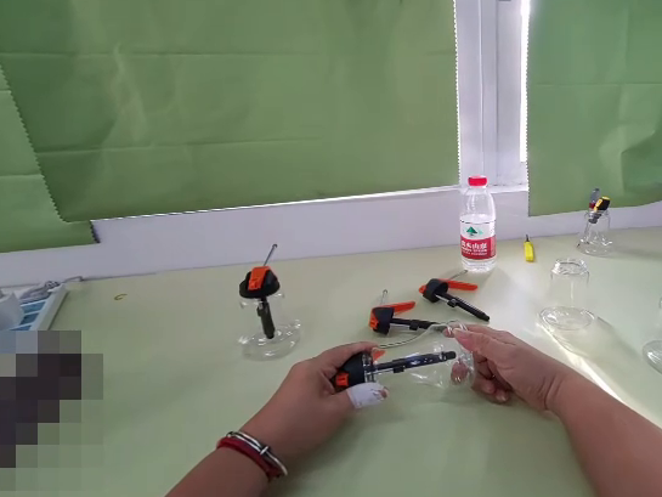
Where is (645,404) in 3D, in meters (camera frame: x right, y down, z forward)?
(0.312, 0.213, 0.371)

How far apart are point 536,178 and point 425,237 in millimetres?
301

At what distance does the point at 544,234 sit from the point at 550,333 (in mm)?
370

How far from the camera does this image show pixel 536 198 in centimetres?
73.8

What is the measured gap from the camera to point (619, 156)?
667 millimetres

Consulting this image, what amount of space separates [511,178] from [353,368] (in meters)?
0.61

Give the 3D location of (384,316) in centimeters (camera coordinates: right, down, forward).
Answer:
(7.5, 11.7, 56.0)

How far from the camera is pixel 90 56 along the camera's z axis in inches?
26.27

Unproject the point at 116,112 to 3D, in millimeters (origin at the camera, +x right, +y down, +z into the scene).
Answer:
(-339, -300, 719)

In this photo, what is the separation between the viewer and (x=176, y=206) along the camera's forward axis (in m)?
0.82

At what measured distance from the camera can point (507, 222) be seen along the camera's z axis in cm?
78.2

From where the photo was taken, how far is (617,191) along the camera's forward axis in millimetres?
705

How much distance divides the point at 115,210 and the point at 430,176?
0.57 meters

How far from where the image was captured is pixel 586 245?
2.278 ft

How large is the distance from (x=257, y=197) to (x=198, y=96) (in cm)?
24.9

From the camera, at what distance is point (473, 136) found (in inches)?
29.72

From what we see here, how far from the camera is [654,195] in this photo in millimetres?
704

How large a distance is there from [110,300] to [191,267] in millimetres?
129
